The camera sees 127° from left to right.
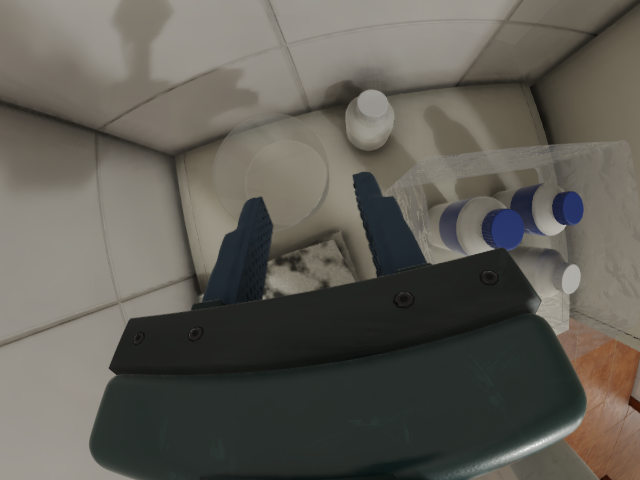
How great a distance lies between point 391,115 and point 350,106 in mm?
43

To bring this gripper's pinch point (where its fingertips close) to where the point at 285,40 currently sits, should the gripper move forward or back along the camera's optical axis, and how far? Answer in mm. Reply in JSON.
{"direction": "forward", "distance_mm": 37}

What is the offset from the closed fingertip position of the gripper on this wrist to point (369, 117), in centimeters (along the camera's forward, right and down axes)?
(9.9, 5.1, -9.3)

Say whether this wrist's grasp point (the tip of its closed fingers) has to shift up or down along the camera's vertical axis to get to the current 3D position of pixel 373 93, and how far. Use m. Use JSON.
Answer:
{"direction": "up", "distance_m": 0.118}

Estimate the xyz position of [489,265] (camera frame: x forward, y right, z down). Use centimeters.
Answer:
(6.0, 4.0, 0.6)

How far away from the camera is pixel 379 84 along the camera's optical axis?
0.988 feet

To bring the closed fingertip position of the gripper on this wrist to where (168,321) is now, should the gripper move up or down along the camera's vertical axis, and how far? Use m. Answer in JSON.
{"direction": "down", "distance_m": 0.043}

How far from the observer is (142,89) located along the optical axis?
0.192 m

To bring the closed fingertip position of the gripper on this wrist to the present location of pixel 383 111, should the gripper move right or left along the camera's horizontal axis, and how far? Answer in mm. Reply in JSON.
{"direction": "right", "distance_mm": 64}

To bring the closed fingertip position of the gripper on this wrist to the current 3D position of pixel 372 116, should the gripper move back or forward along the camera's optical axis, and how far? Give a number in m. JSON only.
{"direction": "forward", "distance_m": 0.096}

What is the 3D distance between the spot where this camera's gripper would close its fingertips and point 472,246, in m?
0.136

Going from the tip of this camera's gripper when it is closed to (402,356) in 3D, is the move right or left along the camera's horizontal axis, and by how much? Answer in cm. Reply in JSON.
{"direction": "right", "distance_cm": 2.0}

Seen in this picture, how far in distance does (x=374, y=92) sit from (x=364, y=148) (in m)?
0.086

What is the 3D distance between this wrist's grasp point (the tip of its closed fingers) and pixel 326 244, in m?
0.179

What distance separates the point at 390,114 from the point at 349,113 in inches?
1.66

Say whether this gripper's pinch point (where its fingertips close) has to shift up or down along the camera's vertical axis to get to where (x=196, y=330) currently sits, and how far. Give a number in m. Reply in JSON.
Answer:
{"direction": "down", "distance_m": 0.043}

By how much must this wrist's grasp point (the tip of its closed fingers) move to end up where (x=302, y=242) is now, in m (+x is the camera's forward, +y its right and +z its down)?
(0.201, -0.017, 0.024)

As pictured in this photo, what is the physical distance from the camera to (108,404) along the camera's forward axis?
0.049m

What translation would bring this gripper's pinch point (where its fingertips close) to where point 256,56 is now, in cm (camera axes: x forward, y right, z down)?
(5.0, -4.8, -13.1)

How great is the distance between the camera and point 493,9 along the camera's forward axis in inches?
6.17
